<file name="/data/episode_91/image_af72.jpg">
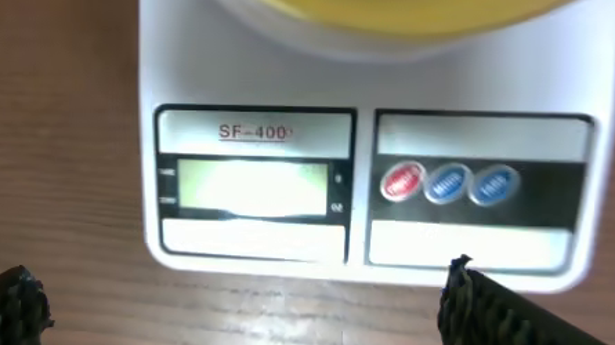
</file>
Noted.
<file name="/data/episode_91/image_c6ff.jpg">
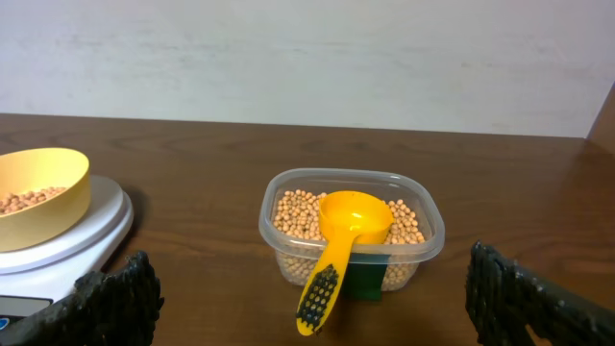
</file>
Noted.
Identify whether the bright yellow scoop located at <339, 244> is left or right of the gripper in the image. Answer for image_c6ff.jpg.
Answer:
right
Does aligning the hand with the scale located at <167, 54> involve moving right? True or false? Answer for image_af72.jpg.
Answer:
False.
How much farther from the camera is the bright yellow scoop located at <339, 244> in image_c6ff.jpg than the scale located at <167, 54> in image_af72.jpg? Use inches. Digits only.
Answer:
3.4
